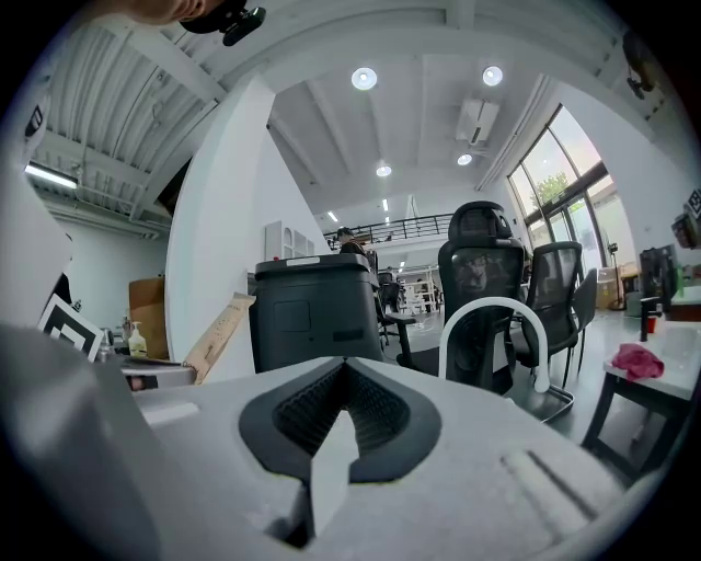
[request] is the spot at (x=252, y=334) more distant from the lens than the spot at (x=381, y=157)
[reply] no
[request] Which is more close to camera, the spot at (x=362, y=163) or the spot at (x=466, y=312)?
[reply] the spot at (x=466, y=312)
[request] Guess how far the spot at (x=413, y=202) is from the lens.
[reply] 537 cm
